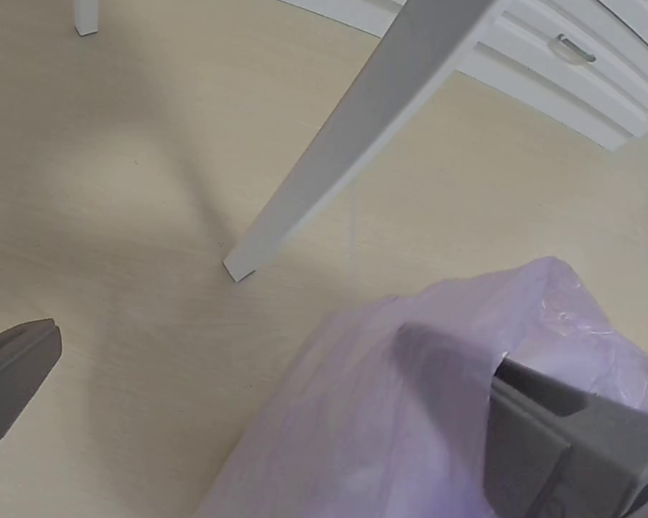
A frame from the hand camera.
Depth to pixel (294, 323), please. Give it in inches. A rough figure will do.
14

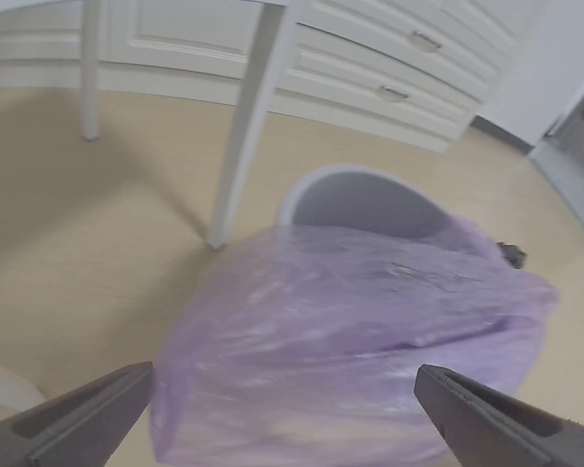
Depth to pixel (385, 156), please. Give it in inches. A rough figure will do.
34

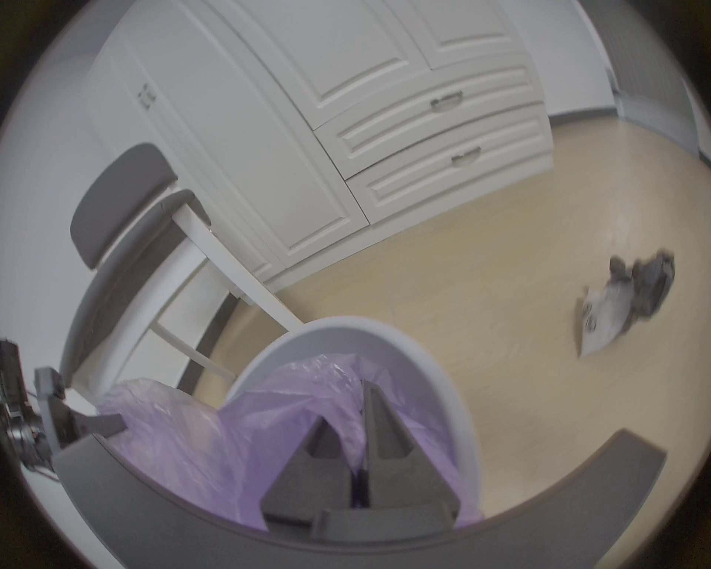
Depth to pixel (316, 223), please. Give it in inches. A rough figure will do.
27

